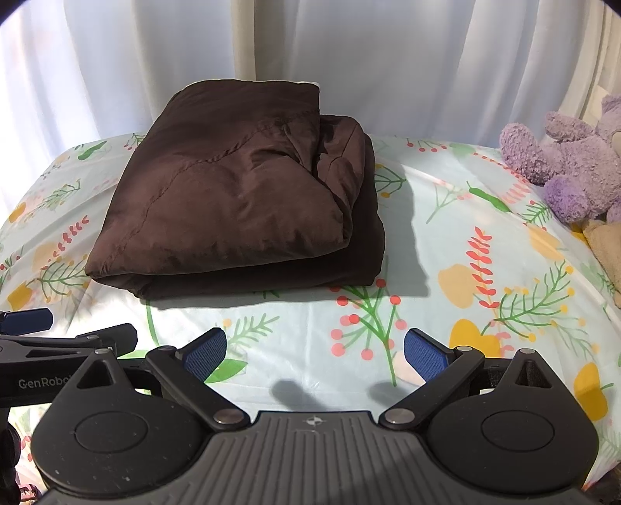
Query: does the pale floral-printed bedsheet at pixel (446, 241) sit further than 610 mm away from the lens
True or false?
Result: False.
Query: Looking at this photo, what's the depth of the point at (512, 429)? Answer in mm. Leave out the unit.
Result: 42
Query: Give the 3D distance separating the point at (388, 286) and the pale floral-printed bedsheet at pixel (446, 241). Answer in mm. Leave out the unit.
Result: 110
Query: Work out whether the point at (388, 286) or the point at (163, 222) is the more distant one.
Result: point at (388, 286)
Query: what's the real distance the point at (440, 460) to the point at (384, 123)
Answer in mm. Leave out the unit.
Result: 665
